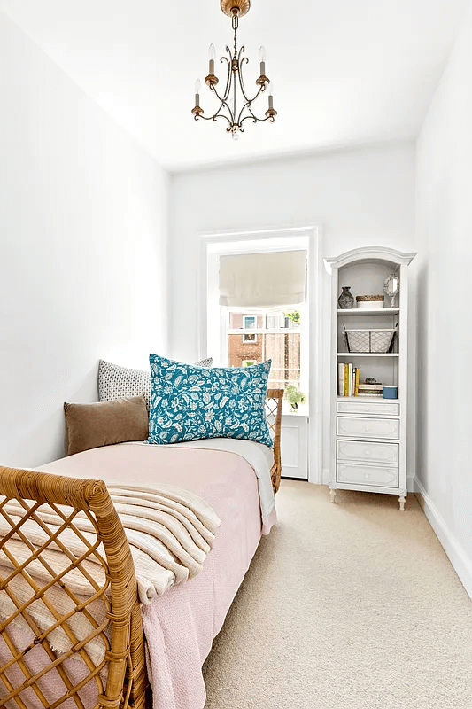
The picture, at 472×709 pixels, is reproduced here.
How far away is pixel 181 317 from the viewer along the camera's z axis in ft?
12.9

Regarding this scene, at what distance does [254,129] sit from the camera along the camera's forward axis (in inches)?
122

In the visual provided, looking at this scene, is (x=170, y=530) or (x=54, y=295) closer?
(x=170, y=530)

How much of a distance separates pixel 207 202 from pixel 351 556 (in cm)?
303

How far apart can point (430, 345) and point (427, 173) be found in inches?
47.1

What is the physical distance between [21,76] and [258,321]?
251 centimetres

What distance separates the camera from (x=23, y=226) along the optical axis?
7.18 ft

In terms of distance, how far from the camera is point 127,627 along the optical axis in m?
0.88

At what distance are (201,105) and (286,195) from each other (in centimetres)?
104

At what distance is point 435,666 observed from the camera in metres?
1.49

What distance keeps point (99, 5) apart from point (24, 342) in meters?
1.66

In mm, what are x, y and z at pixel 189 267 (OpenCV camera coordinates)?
(-423, -801, 3902)

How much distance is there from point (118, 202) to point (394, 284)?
210 cm

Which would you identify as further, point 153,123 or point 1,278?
point 153,123

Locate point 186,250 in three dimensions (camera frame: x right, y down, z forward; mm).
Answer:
(-457, -958, 3912)

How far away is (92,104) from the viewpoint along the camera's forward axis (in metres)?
2.76

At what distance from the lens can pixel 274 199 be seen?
11.9ft

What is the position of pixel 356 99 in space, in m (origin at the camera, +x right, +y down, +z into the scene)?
(0.78, -1.65, 2.76)

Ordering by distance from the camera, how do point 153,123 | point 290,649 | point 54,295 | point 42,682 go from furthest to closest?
1. point 153,123
2. point 54,295
3. point 290,649
4. point 42,682

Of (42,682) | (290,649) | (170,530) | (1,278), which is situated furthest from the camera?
(1,278)

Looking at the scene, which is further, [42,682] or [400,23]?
[400,23]

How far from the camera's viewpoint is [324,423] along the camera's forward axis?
3510 mm

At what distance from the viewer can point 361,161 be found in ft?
11.3
